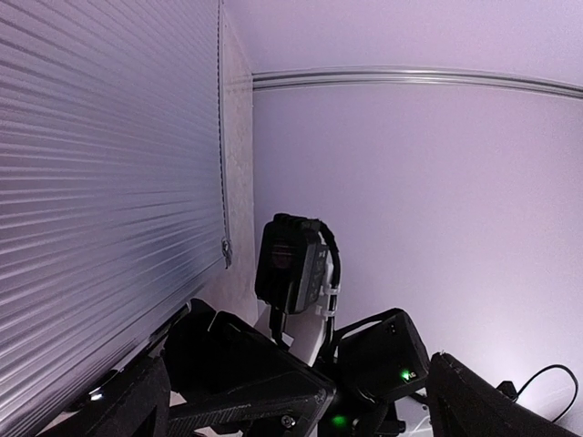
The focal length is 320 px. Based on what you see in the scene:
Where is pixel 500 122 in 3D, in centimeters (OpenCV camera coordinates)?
(50.0, -23.3, 63.8)

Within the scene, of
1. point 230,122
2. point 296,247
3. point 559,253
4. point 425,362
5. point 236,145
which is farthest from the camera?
point 559,253

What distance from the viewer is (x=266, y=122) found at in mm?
682

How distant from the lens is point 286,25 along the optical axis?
49.9 cm

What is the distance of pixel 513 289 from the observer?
0.614m

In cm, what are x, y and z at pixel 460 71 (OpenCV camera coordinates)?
(39.3, -34.6, 62.8)

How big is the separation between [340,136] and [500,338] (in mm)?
600

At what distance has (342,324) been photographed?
63.9 centimetres

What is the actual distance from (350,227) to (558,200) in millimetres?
554

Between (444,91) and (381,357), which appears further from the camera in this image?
(444,91)

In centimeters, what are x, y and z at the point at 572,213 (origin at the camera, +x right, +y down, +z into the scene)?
(71.9, -1.5, 60.6)

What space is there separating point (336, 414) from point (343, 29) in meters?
0.582

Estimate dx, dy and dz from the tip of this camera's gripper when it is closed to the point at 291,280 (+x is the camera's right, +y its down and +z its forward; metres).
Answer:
(-0.001, -0.017, 0.080)

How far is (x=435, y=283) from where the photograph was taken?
63.0cm

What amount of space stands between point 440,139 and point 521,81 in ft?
1.002

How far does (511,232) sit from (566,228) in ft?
0.618

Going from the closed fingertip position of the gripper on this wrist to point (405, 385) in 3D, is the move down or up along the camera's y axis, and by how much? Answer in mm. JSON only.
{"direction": "down", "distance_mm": 74}

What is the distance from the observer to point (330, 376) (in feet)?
0.750

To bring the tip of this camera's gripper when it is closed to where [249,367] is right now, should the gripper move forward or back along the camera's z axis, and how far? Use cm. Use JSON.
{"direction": "forward", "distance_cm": 8.3}

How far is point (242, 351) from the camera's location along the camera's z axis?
18.5 cm

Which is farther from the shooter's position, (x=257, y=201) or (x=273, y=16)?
(x=257, y=201)

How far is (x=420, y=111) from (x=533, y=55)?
317 millimetres

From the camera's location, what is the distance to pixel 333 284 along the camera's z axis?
189 mm

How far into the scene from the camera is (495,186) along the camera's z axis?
632mm

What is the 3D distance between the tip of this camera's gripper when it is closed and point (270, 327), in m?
0.104

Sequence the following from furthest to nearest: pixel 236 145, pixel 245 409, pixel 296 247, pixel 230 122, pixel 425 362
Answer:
pixel 236 145
pixel 230 122
pixel 425 362
pixel 296 247
pixel 245 409
